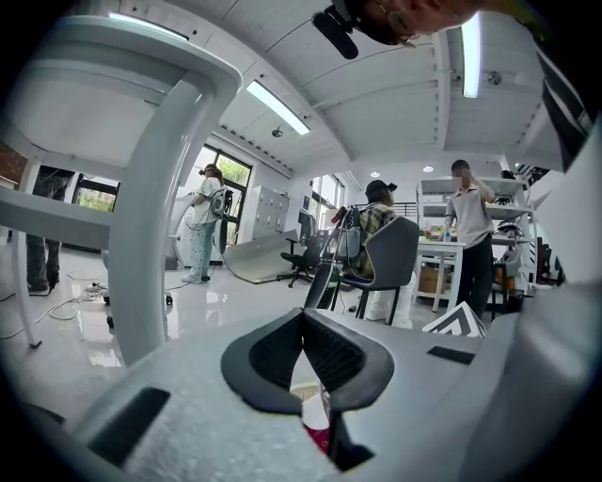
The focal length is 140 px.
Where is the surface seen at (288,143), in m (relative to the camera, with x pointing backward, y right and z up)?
(-2.866, -0.282, 2.161)

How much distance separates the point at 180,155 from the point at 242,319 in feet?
3.482

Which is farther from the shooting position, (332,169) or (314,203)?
(314,203)

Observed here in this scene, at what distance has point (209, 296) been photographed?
1.201 m

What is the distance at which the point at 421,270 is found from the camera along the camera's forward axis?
163.5 cm

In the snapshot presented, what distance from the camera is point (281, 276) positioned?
2.358 metres

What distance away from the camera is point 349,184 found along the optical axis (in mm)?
6039

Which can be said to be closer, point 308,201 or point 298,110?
point 298,110

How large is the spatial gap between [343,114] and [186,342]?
3.245 meters

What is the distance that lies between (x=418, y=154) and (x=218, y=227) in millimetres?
3711

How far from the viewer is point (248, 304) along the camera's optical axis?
1220mm

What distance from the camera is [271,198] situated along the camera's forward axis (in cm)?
317.6

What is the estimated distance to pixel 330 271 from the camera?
83.9 cm

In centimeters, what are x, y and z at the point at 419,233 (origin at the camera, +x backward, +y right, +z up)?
(-112.3, 113.8, 4.6)

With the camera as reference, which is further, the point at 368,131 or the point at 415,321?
the point at 368,131

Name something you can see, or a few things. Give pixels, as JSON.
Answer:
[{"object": "white table leg", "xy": [155, 236]}]

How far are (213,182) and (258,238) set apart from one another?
5.329 ft

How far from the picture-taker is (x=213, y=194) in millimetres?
1474
